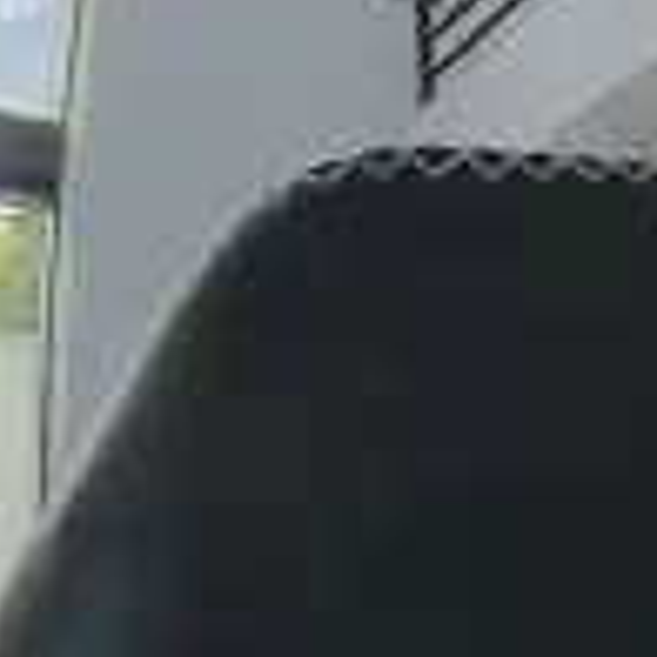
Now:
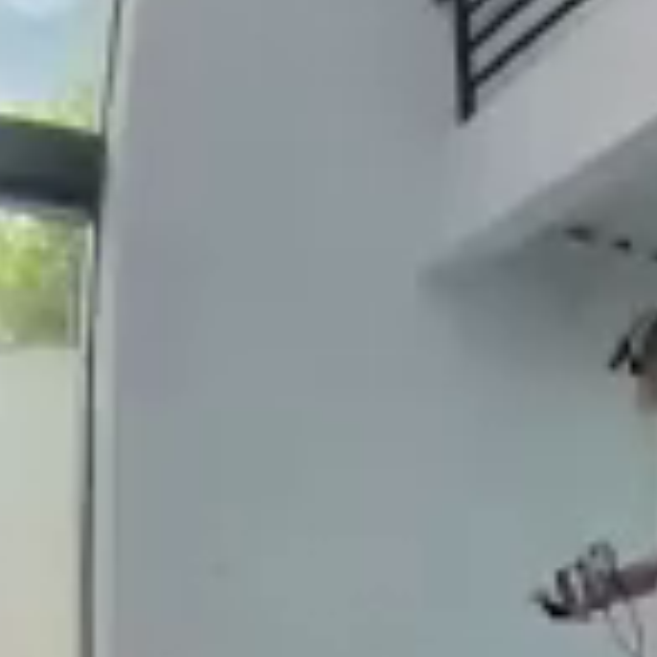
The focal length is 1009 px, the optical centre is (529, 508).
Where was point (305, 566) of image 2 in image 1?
hidden
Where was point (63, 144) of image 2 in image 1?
[24, 132]
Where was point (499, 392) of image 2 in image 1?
hidden
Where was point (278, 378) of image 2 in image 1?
hidden
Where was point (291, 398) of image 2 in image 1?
hidden
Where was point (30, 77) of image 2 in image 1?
out of view
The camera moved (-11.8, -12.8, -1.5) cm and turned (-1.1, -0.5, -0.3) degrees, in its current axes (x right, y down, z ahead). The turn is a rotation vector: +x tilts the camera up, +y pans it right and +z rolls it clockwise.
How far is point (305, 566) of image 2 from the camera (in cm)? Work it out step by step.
In image 1: hidden, so can't triangulate
Depth ≈ 337.8 cm
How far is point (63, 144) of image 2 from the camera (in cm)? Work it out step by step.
In image 1: (24, 132)
Lens distortion: too large to triangulate
Depth ≈ 324.9 cm
